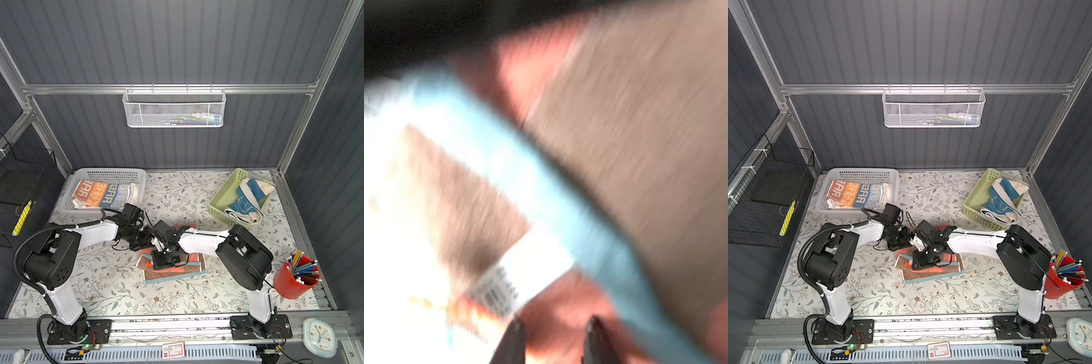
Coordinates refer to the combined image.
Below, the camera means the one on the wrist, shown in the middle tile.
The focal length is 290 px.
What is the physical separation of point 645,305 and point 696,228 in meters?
0.028

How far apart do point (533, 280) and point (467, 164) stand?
0.046m

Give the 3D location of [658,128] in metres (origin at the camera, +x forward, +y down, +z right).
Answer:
(0.067, -0.012, 0.027)

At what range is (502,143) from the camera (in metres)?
0.094

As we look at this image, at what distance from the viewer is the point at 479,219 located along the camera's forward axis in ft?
0.367

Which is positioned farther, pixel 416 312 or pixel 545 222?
pixel 416 312

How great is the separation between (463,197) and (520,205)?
0.089 feet

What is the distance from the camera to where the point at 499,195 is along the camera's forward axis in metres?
0.102

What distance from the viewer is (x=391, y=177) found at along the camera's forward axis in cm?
13.3

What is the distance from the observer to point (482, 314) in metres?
0.127

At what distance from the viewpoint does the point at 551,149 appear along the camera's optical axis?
0.085 meters

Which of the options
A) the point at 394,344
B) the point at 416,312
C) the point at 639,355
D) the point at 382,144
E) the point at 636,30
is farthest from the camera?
the point at 394,344

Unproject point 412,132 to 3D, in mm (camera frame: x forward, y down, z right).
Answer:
(116, -19, -54)

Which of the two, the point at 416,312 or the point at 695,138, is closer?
the point at 695,138

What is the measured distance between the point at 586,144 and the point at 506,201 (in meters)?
0.037

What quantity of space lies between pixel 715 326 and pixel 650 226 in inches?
1.16

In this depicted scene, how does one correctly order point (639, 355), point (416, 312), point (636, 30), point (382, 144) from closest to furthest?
point (636, 30)
point (639, 355)
point (382, 144)
point (416, 312)

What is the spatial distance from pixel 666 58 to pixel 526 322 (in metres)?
0.097

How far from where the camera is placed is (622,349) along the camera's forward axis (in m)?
0.092

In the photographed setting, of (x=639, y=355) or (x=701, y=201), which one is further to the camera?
(x=639, y=355)

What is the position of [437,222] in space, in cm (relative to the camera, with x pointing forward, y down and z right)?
(12.6, 1.6, -4.7)

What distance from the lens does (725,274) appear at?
70 mm

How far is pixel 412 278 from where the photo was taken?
0.152 m
